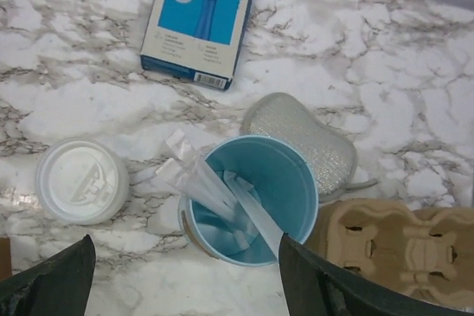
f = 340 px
Input: Planning a pinch grasp: is the white lid at 80,176 narrower than the 8 centimeters finger gap?
(A) No (B) Yes
Output: A
Input: Please determine how far apart the white lid at 80,176 and the light-blue mug at 263,160 are.
(A) 19.6 centimeters (B) 39.3 centimeters (C) 9.8 centimeters
Output: A
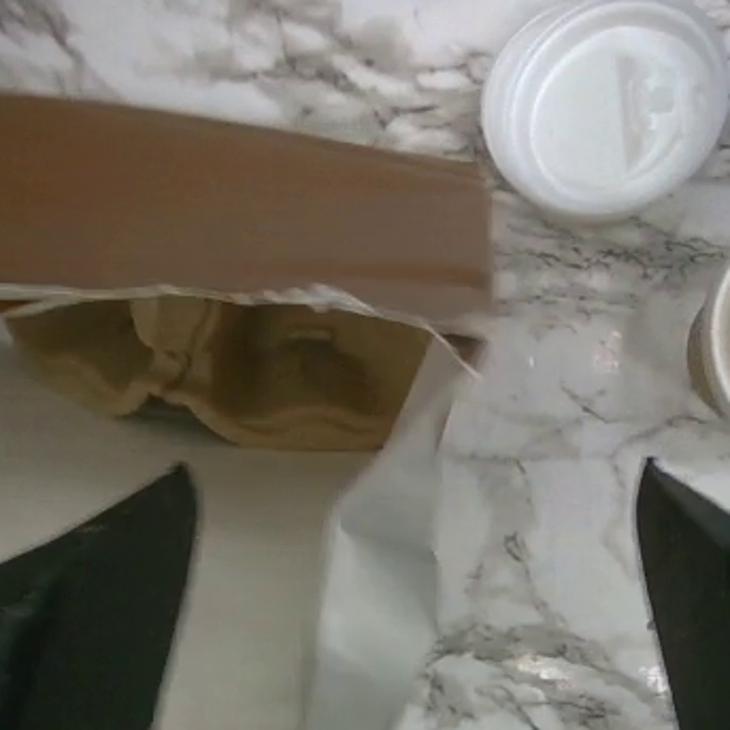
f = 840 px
Input: Planning a pinch grasp: is the round white lid at 605,94 narrower than the 6 centimeters finger gap?
(A) No (B) Yes
Output: A
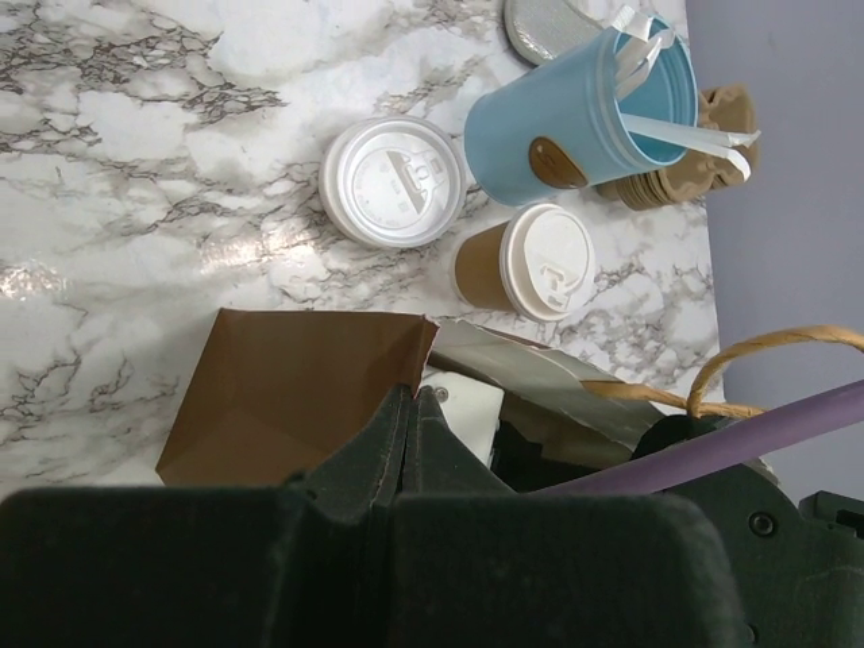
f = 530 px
Input: Planning a pinch grasp: is the tan paper cup at 529,266 narrower than the 8 centimeters finger gap?
(A) Yes (B) No
Output: B
